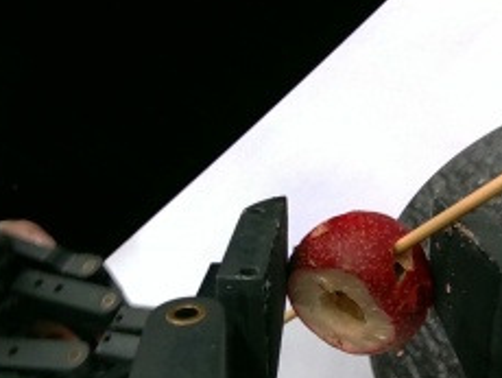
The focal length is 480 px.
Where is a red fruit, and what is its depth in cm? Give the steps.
Pixel: (359, 285)
Endpoints: (316, 226), (406, 339)
Span in the image = sqrt((406 - 316)^2 + (339 - 226)^2) = 144 px
Real span: about 2.8 cm
Distance = focal length * real span / span in the image = 480 * 2.8 / 144 = 9.3 cm
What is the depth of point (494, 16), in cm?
40.0
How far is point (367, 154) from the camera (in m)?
0.37
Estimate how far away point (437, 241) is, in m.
0.09
